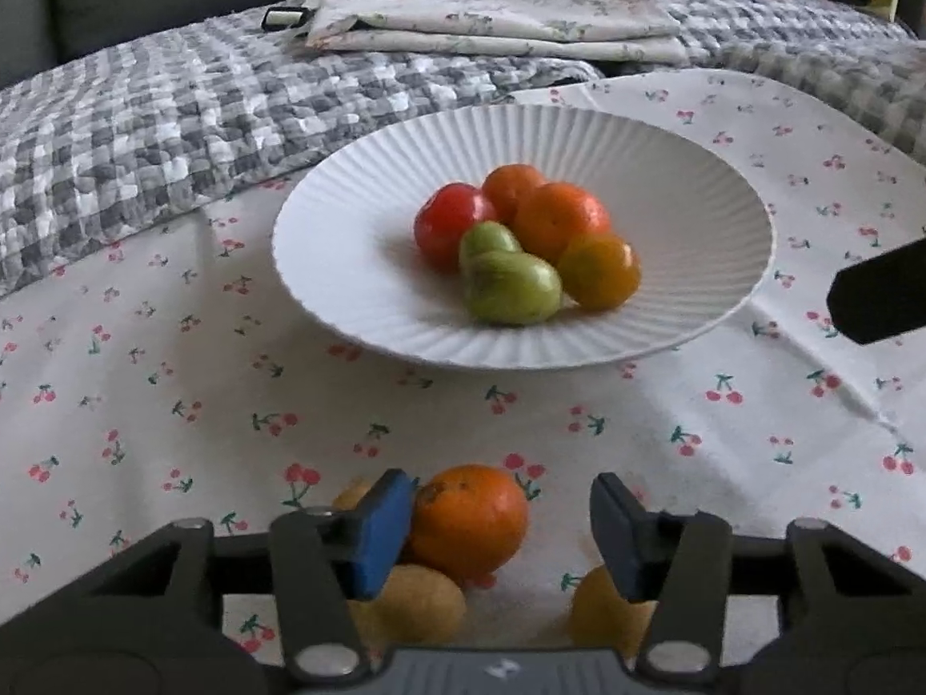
Order the white ribbed paper-like bowl and the green oval fruit @ (x=511, y=288) by distance to the camera: which is closest?
Answer: the green oval fruit
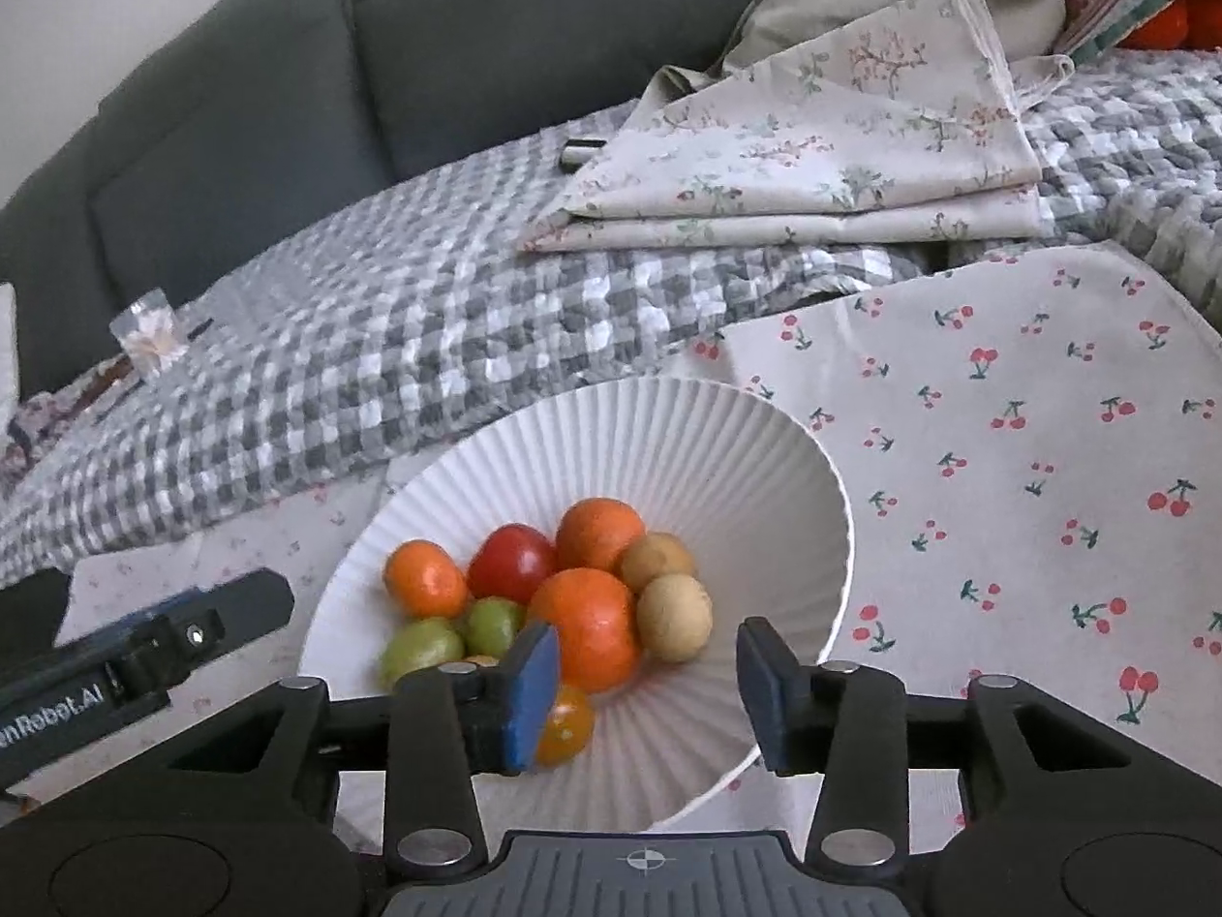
Order the cherry-print cloth @ (x=1084, y=507) and the red tomato @ (x=514, y=560) by distance to the camera: which is closest?
Answer: the cherry-print cloth
